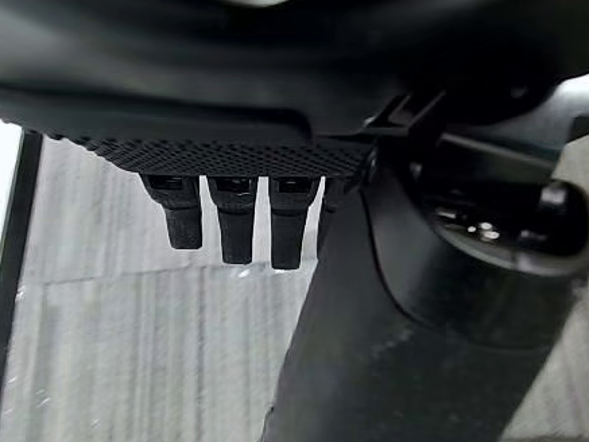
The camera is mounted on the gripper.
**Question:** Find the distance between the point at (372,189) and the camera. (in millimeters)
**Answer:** 76 millimeters.

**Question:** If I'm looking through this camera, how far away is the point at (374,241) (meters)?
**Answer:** Somewhere near 0.075 meters.

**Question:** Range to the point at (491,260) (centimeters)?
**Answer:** Close to 6.3 centimeters.

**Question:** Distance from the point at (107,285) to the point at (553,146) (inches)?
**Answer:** They're about 26.0 inches apart.

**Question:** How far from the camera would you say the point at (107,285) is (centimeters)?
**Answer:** The camera is 62.7 centimeters from the point at (107,285).

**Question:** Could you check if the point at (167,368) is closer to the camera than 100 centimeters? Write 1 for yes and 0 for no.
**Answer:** 1

